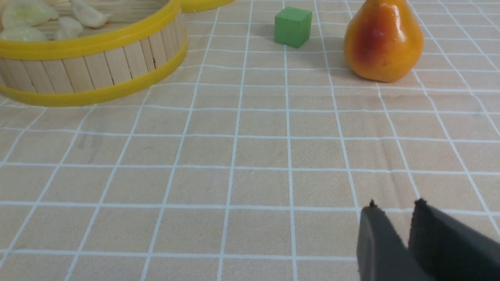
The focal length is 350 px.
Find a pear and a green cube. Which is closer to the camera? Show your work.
Pear: at (383, 39), depth ~ 34.8 cm
Green cube: at (293, 26), depth ~ 42.8 cm
Depths: 34.8 < 42.8
Answer: pear
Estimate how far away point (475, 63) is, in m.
0.414
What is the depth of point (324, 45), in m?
0.449
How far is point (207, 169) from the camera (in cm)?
29.9
